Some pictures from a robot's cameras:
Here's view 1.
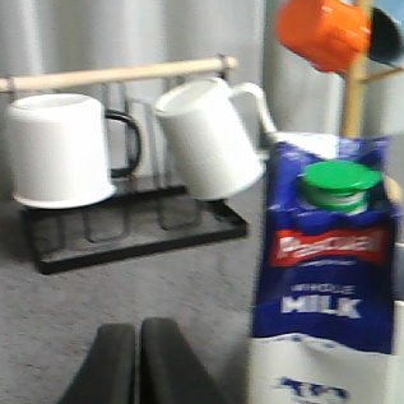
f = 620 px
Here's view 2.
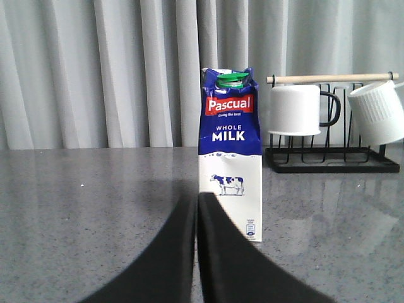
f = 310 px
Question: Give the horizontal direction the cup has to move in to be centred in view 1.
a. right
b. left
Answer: a.

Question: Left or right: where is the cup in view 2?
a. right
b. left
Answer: a.

